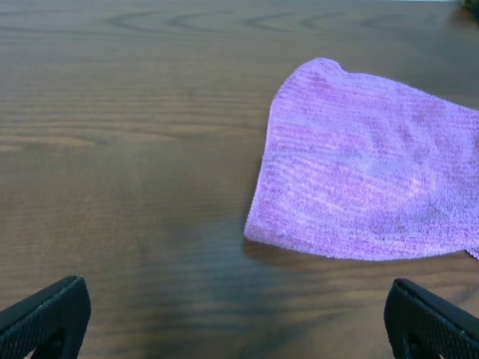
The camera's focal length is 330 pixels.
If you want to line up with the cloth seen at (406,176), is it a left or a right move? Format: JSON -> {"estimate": "right"}
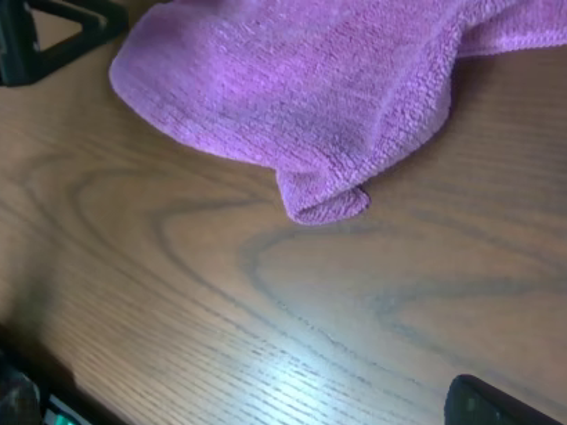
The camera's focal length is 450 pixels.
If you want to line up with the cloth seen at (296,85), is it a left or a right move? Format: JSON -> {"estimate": "right"}
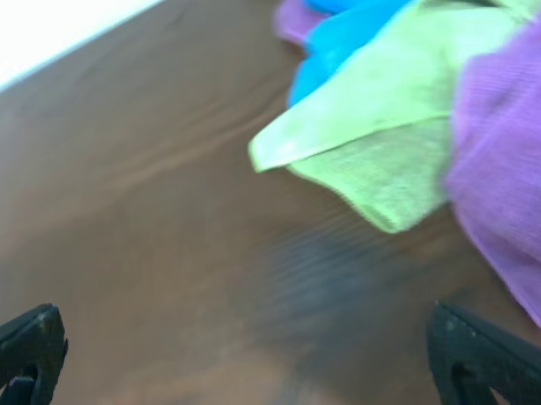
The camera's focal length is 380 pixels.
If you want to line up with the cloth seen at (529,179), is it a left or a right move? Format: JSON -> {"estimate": "right"}
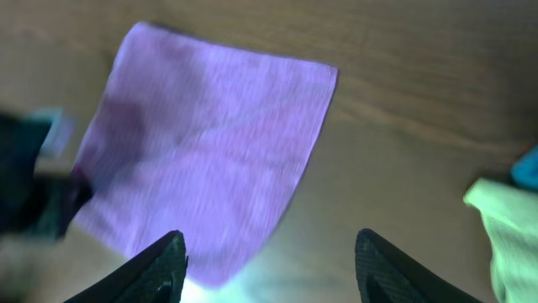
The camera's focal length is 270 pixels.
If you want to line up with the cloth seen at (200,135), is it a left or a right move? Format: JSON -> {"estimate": "left"}
